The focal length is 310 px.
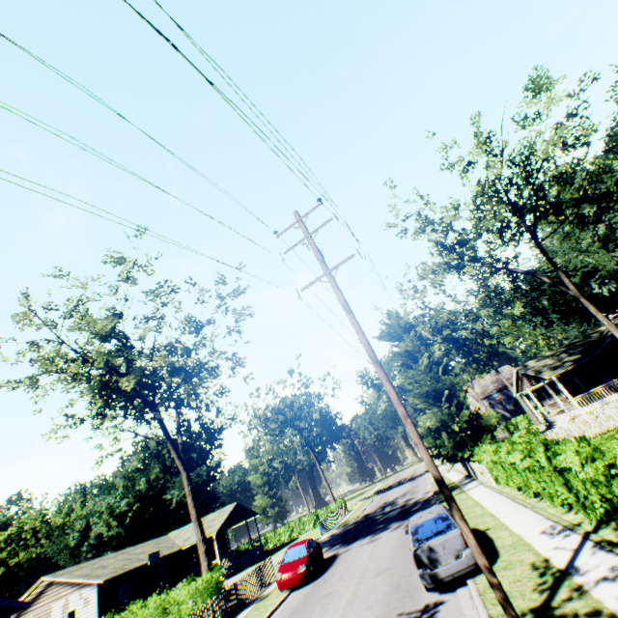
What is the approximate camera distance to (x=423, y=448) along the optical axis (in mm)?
7074

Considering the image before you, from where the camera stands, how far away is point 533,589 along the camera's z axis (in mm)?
6816

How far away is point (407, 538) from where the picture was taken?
16.2 meters

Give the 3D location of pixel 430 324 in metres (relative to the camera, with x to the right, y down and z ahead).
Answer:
(20.21, 2.66, 51.53)

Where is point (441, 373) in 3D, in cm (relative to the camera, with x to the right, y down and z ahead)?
(1240, 600, 2886)

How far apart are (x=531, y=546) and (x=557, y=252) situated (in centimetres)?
4216

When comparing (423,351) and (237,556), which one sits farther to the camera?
(237,556)

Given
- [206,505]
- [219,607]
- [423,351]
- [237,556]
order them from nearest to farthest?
1. [219,607]
2. [423,351]
3. [237,556]
4. [206,505]

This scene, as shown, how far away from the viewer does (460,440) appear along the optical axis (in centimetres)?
2577

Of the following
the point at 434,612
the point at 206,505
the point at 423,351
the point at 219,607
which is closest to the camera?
the point at 434,612

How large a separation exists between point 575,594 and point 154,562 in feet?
120

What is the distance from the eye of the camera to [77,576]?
87.1 ft

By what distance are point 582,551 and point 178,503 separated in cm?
6015

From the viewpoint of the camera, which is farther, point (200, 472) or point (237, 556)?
point (200, 472)

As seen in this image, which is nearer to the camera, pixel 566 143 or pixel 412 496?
pixel 566 143

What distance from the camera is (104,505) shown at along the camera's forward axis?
161 ft

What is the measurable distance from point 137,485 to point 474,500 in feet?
171

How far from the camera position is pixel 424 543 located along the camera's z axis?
367 inches

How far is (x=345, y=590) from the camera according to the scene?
41.5 feet

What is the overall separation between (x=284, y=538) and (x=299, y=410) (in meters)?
18.0

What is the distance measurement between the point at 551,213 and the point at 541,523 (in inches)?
912

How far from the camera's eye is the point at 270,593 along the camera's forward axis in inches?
686

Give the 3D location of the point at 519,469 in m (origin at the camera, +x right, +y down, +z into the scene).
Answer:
(8.67, 6.61, 12.70)
